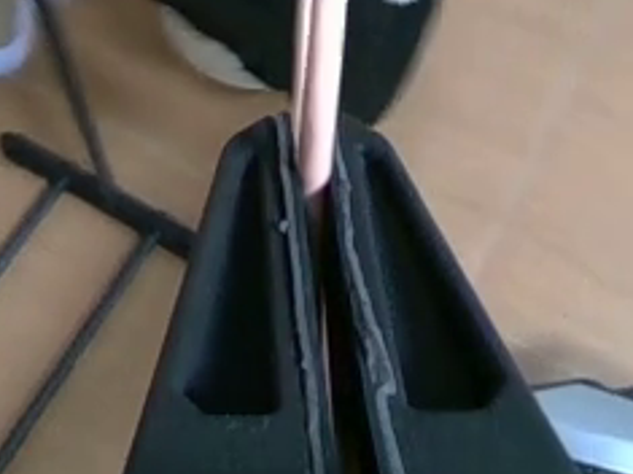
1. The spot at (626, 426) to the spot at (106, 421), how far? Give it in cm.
Approx. 62.0 centimetres
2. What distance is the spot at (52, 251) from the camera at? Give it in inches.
Approx. 48.3 inches
